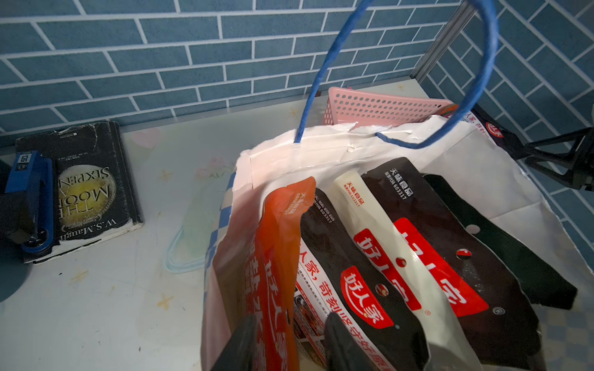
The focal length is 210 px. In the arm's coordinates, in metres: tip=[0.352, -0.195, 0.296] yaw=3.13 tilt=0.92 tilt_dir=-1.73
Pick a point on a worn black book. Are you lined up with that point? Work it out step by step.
Worn black book: at (97, 211)
Spot straight below the gripper: (256, 307)
Offset right in the picture ≈ -0.269 m
Offset up in the picture ≈ 0.133 m
Picture right, in the arm's axes = (cos(yaw), sin(yaw)) = (cos(3.13), sin(3.13)) = (-1.000, 0.012)
Picture up, in the arm's axes = (-sin(yaw), cos(yaw)) = (-0.012, -1.000)
Move = offset right × picture right + offset up × picture up = -0.269 × (-1.000, 0.012) + 0.133 × (-0.012, -1.000) = (0.267, -0.136) m
New position = tip + move = (0.352, -0.195) + (0.267, -0.136) = (0.619, -0.331) m
Distance to move = √(0.267² + (-0.136)²) = 0.300 m
Lined up (within 0.02 m)? 0.300 ≥ 0.02, so no
